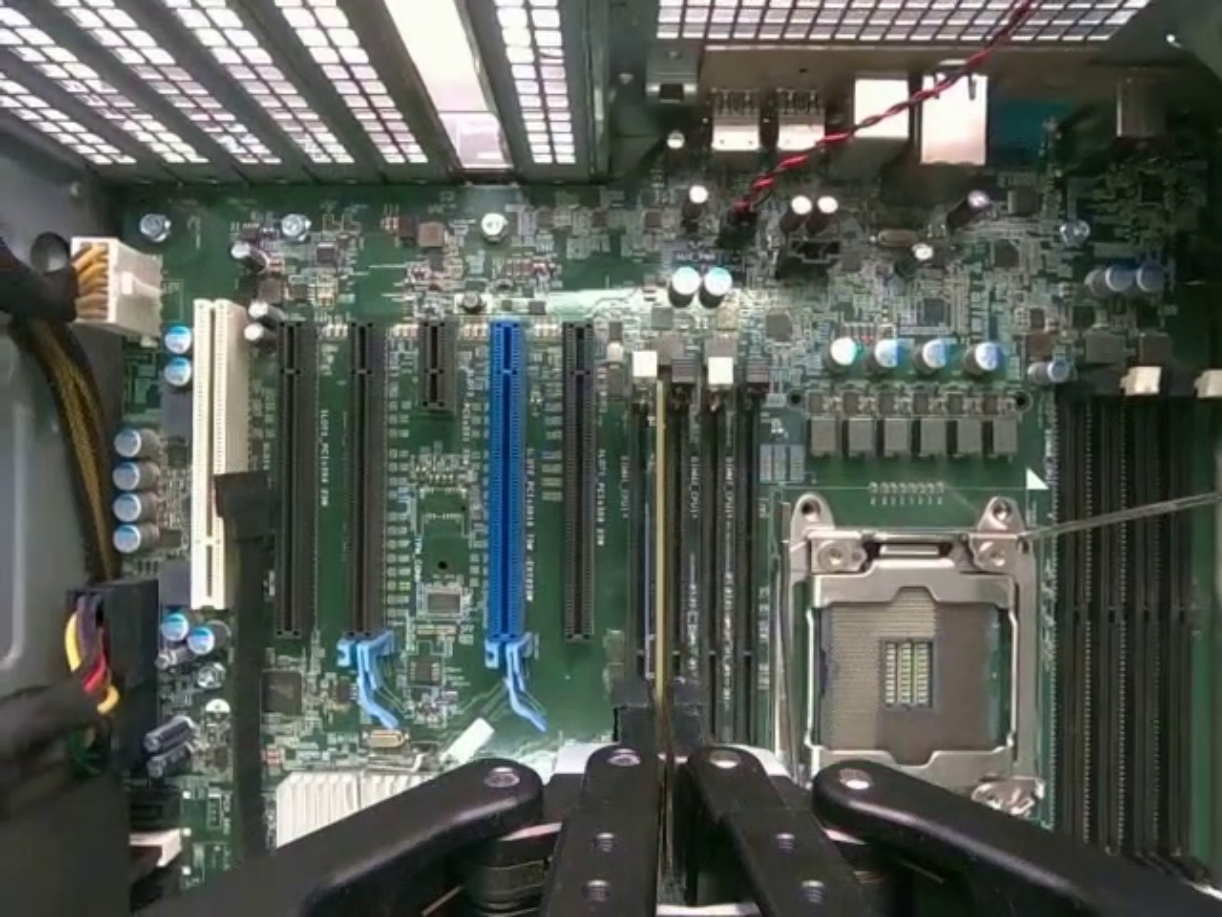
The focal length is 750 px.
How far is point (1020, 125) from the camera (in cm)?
21.3
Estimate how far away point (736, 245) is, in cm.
21.9
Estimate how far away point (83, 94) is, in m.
0.17
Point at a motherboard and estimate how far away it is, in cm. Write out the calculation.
Position in the image: (587, 440)
Edge pixels: (117, 540), (1162, 497)
Span in pixels = sqrt((1162 - 117)**2 + (540 - 497)**2) = 1046 px
True span ~ 30.2 cm
Distance from the camera = focal length * true span / span in pixels = 750 * 30.2 / 1046 = 21.7 cm
